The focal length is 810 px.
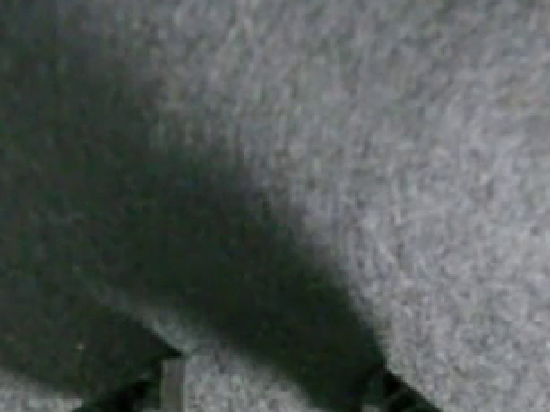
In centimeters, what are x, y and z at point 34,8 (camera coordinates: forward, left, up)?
(9.4, 2.7, 2.2)

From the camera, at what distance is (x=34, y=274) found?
0.108m

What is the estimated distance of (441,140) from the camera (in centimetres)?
10.5

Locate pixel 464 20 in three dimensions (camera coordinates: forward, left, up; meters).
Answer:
(0.099, -0.022, 0.021)

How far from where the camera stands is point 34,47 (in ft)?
0.315

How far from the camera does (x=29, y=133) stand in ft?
0.328

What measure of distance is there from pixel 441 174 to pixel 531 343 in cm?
3.0

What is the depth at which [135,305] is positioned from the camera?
0.363 ft

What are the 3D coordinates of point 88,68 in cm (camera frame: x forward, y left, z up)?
(9.7, 2.2, 1.6)

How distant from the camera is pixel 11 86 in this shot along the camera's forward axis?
98 mm

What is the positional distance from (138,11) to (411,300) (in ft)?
0.172

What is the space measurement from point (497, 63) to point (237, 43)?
0.103ft

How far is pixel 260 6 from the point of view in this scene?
96mm

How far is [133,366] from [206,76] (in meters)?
0.043

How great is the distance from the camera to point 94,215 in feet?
0.344

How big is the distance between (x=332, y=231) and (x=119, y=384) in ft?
0.125

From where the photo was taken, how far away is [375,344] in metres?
0.116

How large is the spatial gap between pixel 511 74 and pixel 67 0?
0.053m
